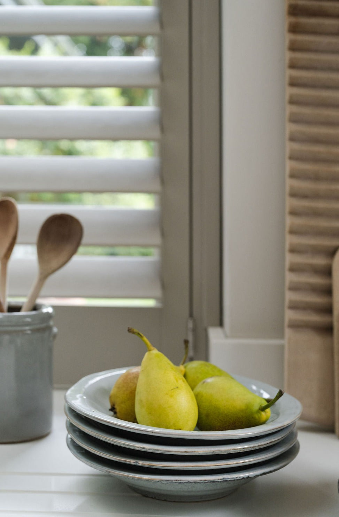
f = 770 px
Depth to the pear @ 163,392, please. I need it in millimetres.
707 mm

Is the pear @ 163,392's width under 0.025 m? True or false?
false

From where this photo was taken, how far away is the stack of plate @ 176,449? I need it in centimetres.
67.4 cm

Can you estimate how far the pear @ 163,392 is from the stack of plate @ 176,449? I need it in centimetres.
5.6 cm

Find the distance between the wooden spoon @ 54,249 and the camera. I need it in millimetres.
913 mm

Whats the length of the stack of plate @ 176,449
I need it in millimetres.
206 mm

